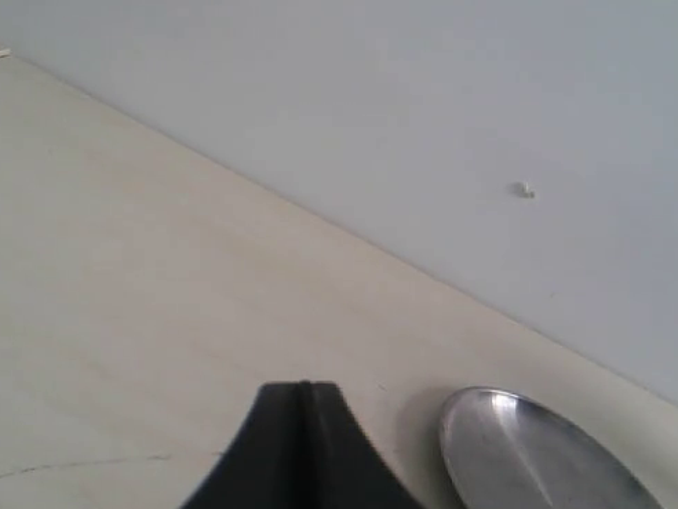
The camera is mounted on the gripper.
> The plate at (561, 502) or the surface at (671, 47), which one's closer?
plate at (561, 502)
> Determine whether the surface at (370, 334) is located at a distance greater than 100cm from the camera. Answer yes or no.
No
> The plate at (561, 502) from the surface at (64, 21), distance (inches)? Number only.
23.6
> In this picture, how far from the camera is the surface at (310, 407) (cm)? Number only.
10.4
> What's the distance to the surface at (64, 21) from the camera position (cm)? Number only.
64.2
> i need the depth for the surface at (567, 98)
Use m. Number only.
0.613
